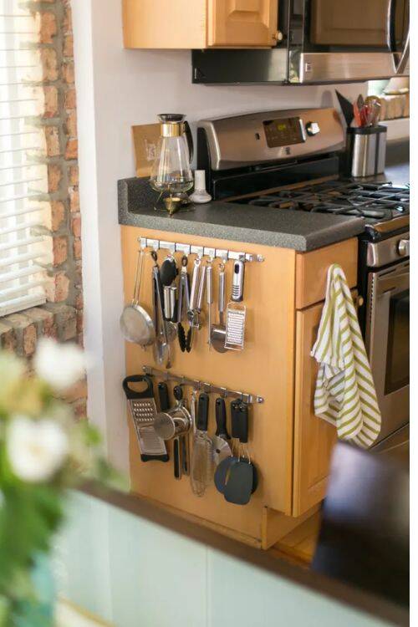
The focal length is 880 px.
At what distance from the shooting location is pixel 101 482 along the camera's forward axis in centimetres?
72

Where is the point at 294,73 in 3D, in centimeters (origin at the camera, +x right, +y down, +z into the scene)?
(27, -75, 275)

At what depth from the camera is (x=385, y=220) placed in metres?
2.69

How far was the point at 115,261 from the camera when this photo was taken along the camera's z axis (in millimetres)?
2709

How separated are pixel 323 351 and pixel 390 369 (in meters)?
0.56

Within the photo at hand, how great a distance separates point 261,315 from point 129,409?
1.95ft

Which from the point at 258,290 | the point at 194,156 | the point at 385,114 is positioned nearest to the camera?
the point at 258,290

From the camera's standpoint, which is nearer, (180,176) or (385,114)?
(180,176)

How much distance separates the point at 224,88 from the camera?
121 inches

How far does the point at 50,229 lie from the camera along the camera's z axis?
8.38ft

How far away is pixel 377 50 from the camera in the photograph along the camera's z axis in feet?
10.1

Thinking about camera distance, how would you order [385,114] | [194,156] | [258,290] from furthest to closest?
1. [385,114]
2. [194,156]
3. [258,290]

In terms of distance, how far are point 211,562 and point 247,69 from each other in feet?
7.25

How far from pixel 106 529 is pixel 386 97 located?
3.51 meters

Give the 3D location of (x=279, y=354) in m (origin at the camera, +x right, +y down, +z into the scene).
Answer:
(0.20, 0.12, 2.45)

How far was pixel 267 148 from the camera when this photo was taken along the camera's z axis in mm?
3125

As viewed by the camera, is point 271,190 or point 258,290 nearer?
point 258,290

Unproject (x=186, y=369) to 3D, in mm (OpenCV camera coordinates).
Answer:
(-71, 171, 2686)

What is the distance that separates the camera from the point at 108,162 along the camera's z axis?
8.57 ft

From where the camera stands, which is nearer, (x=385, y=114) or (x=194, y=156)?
(x=194, y=156)

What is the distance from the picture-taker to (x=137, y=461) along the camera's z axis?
289 centimetres

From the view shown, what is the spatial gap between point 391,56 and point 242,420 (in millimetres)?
1474

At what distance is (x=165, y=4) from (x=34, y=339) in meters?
1.05
